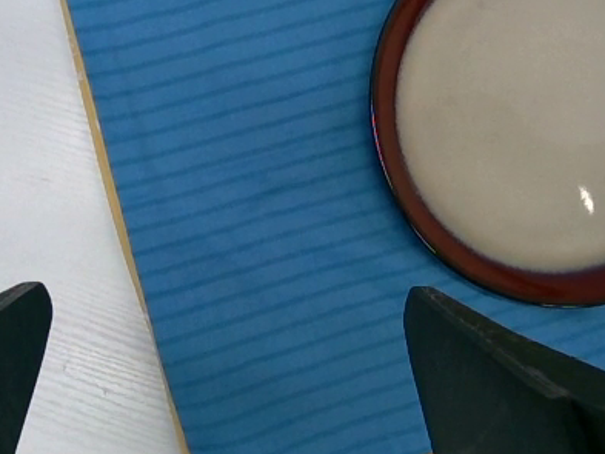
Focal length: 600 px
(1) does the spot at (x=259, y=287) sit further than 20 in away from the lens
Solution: no
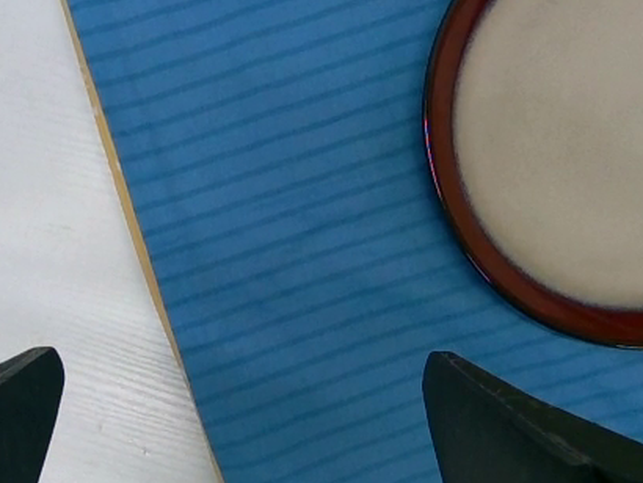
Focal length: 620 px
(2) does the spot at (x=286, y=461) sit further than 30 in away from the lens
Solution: no
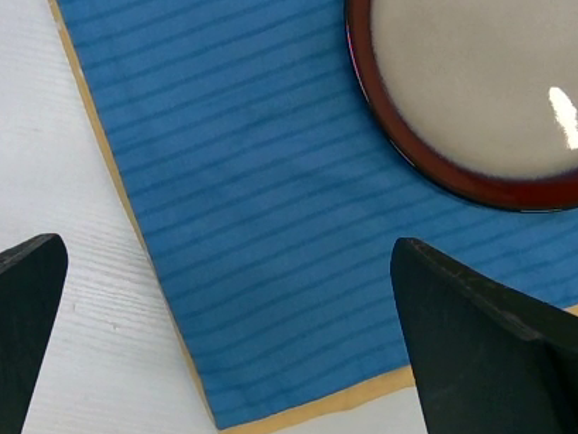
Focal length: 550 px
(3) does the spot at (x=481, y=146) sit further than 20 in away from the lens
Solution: no
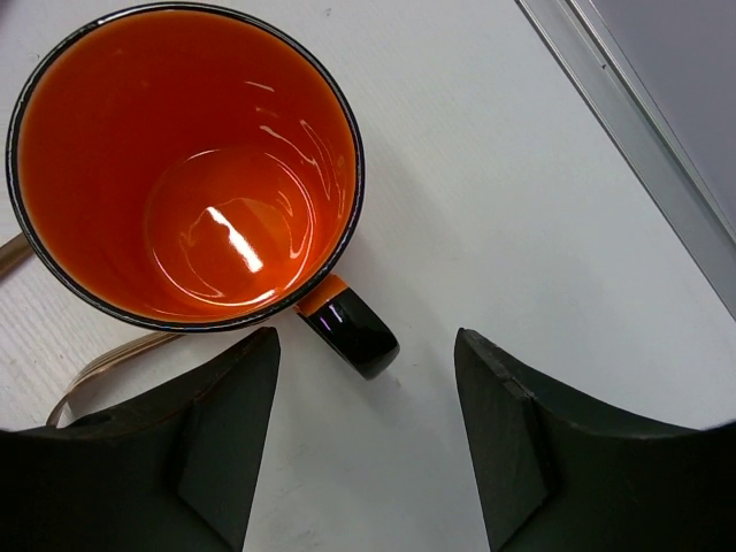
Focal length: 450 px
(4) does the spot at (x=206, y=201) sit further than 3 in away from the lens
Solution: yes
